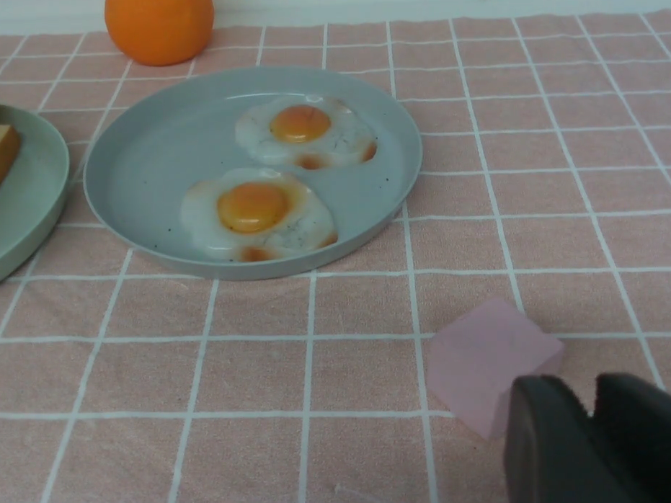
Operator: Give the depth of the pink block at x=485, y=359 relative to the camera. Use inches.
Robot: Approx. 9.3in
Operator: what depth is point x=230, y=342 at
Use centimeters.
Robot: Approx. 29.2cm
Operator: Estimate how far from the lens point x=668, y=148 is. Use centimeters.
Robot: Approx. 38.6cm
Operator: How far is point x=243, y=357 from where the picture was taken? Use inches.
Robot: Approx. 11.3in
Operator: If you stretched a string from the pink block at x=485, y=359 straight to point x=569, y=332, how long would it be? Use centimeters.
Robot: Approx. 7.2cm
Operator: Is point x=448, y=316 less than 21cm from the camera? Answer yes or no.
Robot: No
